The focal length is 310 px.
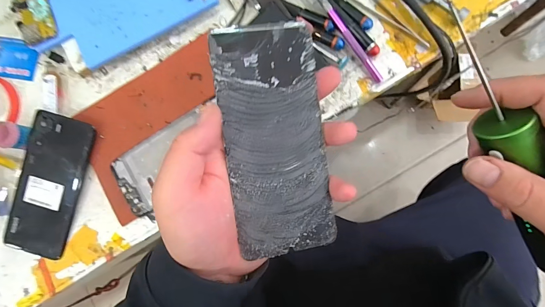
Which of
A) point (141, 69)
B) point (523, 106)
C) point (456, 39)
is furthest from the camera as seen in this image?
point (141, 69)

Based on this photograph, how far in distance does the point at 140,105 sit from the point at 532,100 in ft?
1.18

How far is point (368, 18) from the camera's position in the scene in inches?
13.22

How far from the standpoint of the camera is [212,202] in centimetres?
19.1

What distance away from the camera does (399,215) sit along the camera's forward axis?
0.53 metres

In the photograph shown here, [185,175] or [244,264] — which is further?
[244,264]

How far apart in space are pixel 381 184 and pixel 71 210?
873mm

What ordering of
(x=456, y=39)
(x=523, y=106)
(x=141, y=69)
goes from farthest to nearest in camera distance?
(x=141, y=69) > (x=456, y=39) > (x=523, y=106)

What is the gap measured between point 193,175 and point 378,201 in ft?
3.08

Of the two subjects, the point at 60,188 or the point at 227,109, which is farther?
the point at 60,188

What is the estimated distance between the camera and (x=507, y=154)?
18.9 centimetres

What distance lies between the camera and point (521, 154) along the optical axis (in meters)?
0.19

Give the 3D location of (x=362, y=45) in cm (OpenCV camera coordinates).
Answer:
(9.8, -11.7, 33.2)

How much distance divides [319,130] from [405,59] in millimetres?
184

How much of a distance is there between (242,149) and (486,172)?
15.2cm

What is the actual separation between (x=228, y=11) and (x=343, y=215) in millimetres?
879

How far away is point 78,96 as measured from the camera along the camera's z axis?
38.1 centimetres

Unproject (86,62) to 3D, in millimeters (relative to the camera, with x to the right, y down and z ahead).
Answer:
(-216, -106, 357)

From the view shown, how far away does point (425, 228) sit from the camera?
499 mm

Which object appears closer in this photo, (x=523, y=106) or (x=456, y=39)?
(x=523, y=106)

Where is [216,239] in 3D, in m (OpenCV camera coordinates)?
(-0.035, 0.054, 0.192)

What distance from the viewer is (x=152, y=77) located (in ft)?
1.21

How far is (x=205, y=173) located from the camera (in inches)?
7.90
